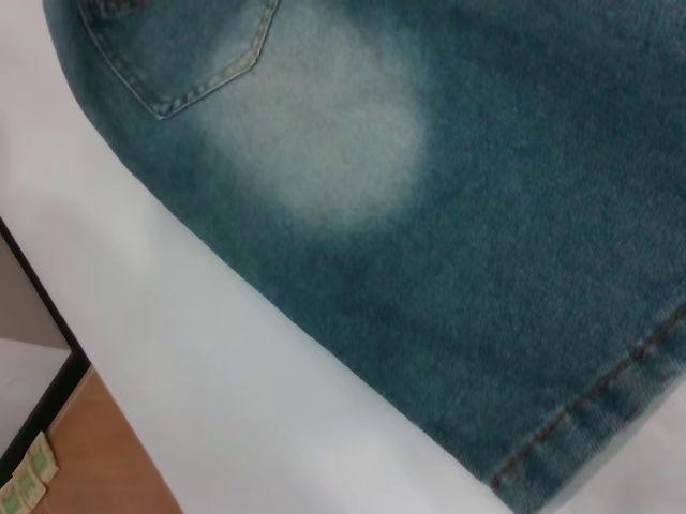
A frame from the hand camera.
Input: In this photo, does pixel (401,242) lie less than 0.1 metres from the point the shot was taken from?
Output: no
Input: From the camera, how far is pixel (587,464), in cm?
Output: 20.6 centimetres
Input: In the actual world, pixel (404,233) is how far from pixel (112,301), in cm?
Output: 17.7 centimetres
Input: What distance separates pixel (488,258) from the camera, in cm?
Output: 24.4 centimetres
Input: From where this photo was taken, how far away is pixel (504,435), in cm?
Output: 22.0 centimetres
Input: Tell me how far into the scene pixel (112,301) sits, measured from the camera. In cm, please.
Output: 35.2 centimetres
